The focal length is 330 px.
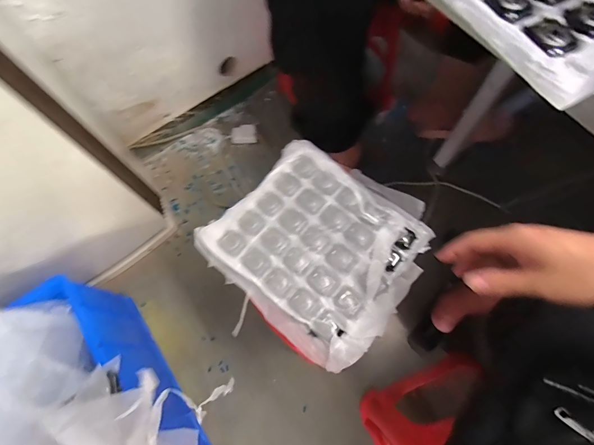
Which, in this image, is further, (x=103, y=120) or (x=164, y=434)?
(x=103, y=120)

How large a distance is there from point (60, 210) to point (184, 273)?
0.353 m

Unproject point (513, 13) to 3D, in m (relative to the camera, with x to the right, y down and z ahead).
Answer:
(0.209, -0.202, 0.319)

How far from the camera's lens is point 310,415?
0.873 m

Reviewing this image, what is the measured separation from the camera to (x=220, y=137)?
116.2cm

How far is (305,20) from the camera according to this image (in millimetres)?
819

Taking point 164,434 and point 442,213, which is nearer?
point 164,434

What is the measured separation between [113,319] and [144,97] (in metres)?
0.634

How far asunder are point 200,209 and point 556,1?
3.196 ft

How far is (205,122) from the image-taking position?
116.9cm

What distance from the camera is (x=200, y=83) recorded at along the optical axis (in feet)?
3.523

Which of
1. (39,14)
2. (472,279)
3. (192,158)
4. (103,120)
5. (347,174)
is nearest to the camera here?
(472,279)

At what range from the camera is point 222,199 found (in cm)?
109.0

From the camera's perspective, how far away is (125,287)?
0.950 m

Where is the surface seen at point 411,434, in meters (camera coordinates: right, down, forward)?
(0.211, 0.391, 0.609)

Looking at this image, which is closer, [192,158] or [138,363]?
[138,363]

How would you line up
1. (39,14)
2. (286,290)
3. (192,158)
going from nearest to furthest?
(286,290), (39,14), (192,158)

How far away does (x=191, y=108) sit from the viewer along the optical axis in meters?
1.105

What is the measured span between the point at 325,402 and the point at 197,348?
382 millimetres

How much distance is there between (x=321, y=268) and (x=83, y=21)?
79.2cm

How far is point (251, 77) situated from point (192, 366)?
0.936 meters

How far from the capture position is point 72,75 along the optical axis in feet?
2.707

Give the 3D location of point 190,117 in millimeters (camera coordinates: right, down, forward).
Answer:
(-362, -357, 1120)
